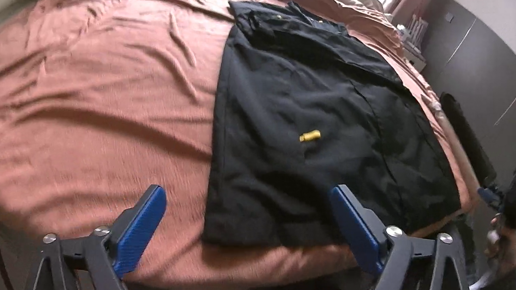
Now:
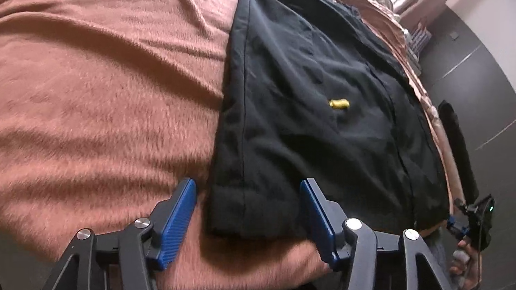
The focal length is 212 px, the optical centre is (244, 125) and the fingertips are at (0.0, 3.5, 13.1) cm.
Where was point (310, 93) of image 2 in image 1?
[280, 136]
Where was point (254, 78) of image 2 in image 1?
[232, 135]
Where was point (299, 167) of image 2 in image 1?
[271, 195]
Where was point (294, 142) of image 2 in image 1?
[267, 177]
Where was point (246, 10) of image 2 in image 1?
[226, 71]
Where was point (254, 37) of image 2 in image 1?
[232, 98]
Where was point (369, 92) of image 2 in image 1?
[349, 113]
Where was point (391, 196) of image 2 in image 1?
[371, 205]
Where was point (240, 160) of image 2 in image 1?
[220, 197]
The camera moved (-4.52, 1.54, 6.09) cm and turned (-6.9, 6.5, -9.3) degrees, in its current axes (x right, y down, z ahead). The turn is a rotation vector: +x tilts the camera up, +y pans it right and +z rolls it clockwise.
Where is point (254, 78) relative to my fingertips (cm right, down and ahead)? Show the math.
Same point in image 1: (232, 135)
Lens distortion: small
Without the rotation = (232, 135) rotated by (6.9, -6.5, 9.3) degrees = (208, 105)
Disparity in x = 208 - 254 = -46 px
Pixels from centre = 208 - 244 = -36 px
Depth = (focal length * move right - pixels from centre * move ahead) / disparity = (212 * (-4.52) - (-36) * 6.09) / (-46) = (-958.24 - (-219.24)) / (-46) = -739 / (-46) = 16.1 cm
Right of the camera = (x - centre x) * depth / focal length = (254 - 244) * 16.1 / 212 = 0.8 cm
Down from the camera = (y - centre y) * depth / focal length = (78 - 125) * 16.1 / 212 = -3.6 cm
Offset = (right, down, depth) - fingertips = (0.8, -3.6, 16.1) - (0.0, 3.5, 13.1) = (0.8, -7.1, 3.0) cm
Between the fingers? no
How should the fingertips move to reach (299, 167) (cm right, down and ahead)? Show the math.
Same point in image 1: (271, 195)
Lens distortion: small
Without the rotation = (271, 195) rotated by (6.9, -6.5, 9.3) degrees = (237, 169)
Disparity in x = 237 - 299 = -62 px
Pixels from centre = 237 - 244 = -7 px
Depth = (focal length * move right - pixels from centre * move ahead) / disparity = (212 * (-4.52) - (-7) * 6.09) / (-62) = (-958.24 - (-42.63)) / (-62) = -915.61 / (-62) = 14.8 cm
Right of the camera: about 4.0 cm
Down from the camera: about 3.1 cm
Offset = (right, down, depth) - fingertips = (4.0, 3.1, 14.8) - (0.0, 3.5, 13.1) = (4.0, -0.4, 1.7) cm
Between the fingers? no
